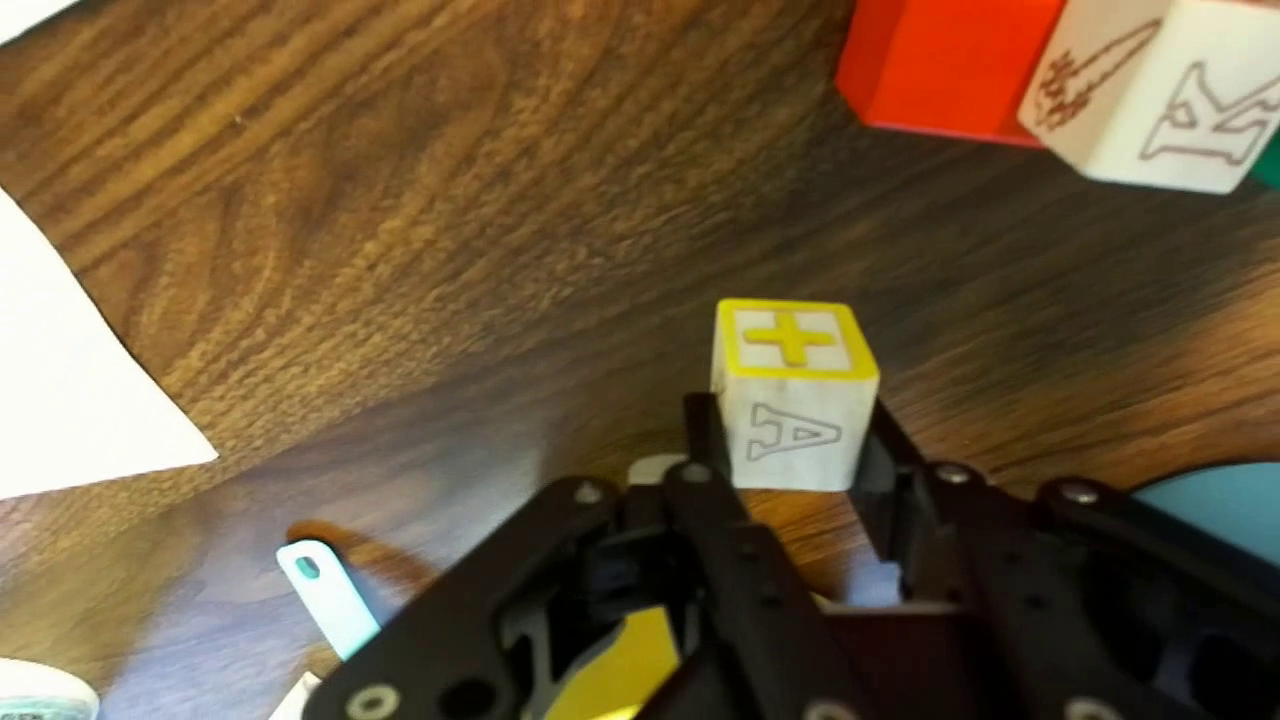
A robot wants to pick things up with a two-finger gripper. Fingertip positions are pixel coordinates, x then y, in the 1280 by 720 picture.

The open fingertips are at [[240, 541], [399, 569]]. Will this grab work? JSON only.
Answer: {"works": true}

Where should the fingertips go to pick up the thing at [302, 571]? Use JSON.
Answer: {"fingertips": [[285, 590], [388, 579]]}

